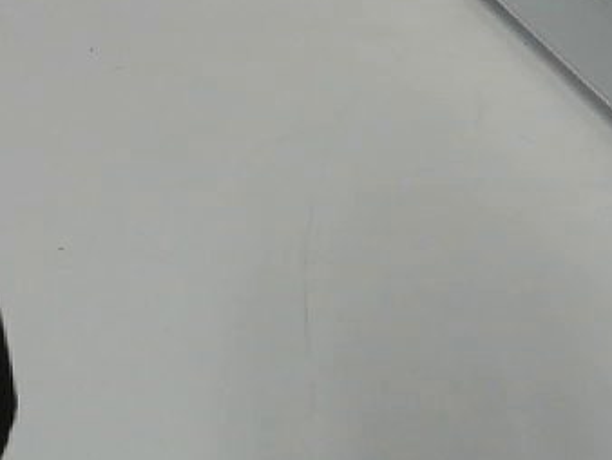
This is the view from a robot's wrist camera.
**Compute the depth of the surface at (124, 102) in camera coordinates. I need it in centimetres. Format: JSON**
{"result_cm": 50.1}

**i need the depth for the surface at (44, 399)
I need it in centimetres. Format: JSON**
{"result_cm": 40.2}

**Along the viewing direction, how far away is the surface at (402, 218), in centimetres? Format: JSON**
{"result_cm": 44.5}

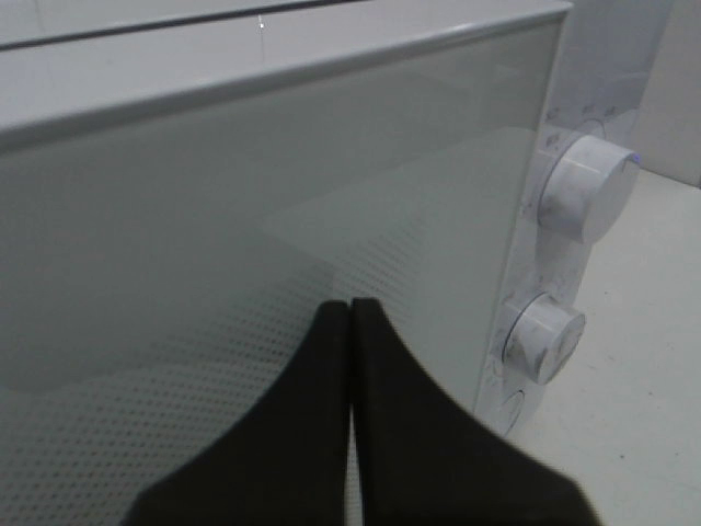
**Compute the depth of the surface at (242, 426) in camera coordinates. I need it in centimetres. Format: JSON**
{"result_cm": 7.3}

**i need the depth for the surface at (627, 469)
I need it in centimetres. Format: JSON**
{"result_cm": 30.1}

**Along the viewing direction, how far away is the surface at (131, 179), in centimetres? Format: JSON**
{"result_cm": 8.2}

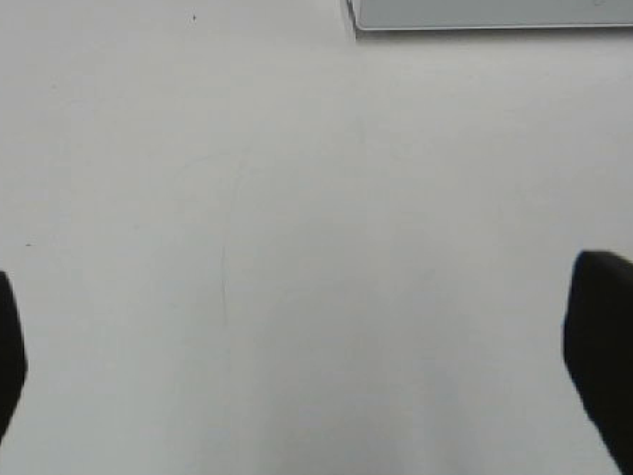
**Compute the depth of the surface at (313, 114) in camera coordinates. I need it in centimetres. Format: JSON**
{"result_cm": 50.1}

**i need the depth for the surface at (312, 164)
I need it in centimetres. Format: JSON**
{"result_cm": 47.4}

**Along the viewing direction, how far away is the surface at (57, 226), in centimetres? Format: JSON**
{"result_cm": 43.6}

